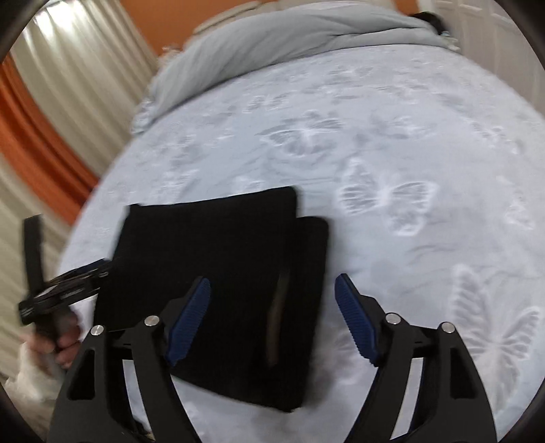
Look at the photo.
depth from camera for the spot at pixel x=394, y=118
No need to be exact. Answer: 27 centimetres, roughly.
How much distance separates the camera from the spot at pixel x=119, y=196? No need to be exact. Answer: Looks like 51 centimetres.
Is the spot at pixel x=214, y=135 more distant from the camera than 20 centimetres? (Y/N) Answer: Y
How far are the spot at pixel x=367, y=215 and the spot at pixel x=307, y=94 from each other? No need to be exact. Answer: They're about 36 centimetres apart.
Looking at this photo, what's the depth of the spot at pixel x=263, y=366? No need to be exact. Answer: The camera is 13 centimetres from the spot at pixel x=263, y=366.
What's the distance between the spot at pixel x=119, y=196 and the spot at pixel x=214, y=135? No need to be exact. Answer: About 35 centimetres apart.
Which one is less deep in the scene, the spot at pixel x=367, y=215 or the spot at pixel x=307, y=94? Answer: Going with the spot at pixel x=367, y=215.
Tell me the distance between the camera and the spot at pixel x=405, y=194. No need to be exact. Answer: Roughly 20 centimetres.
